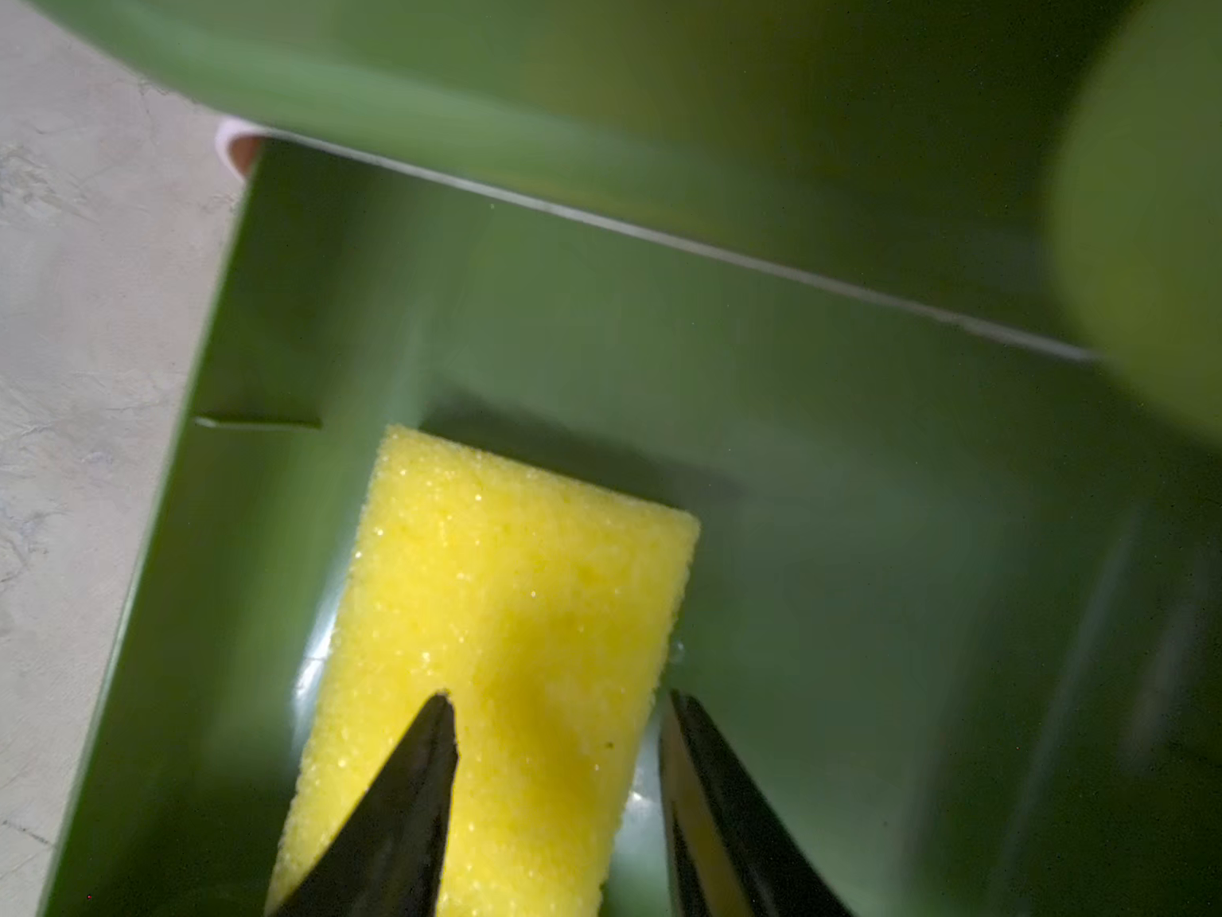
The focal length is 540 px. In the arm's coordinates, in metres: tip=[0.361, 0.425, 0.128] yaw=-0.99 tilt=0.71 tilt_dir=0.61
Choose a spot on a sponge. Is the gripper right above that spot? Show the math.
Sponge: pixel (508, 623)
Where the gripper would land: (565, 715)
Error right in the image ≈ -0.012 m
Error up in the image ≈ 0.018 m
Image right, in the arm's axes = (cos(yaw), sin(yaw)) = (cos(-0.99), sin(-0.99)) = (0.549, -0.836)
Image up, in the arm's axes = (-sin(yaw), cos(yaw)) = (0.836, 0.549)
Move = error right · image right + error up · image up = -0.012 · (0.549, -0.836) + 0.018 · (0.836, 0.549) = (0.008, 0.020) m
New position = tip + move = (0.361, 0.425) + (0.008, 0.020) = (0.369, 0.445) m
Length of the move = √(0.008² + 0.020²) = 0.022 m
Lined up (within 0.02 m)? 0.022 ≥ 0.02, so no
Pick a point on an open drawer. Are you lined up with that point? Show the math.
Open drawer: pixel (204, 608)
Where the gripper would land: (565, 715)
Error right in the image ≈ -0.076 m
Error up in the image ≈ 0.020 m
Image right, in the arm's axes = (cos(yaw), sin(yaw)) = (cos(-0.99), sin(-0.99)) = (0.549, -0.836)
Image up, in the arm's axes = (-sin(yaw), cos(yaw)) = (0.836, 0.549)
Move = error right · image right + error up · image up = -0.076 · (0.549, -0.836) + 0.020 · (0.836, 0.549) = (-0.025, 0.075) m
New position = tip + move = (0.361, 0.425) + (-0.025, 0.075) = (0.336, 0.500) m
Length of the move = √((-0.025)² + 0.075²) = 0.079 m
Lined up (within 0.02 m)? 0.079 ≥ 0.02, so no
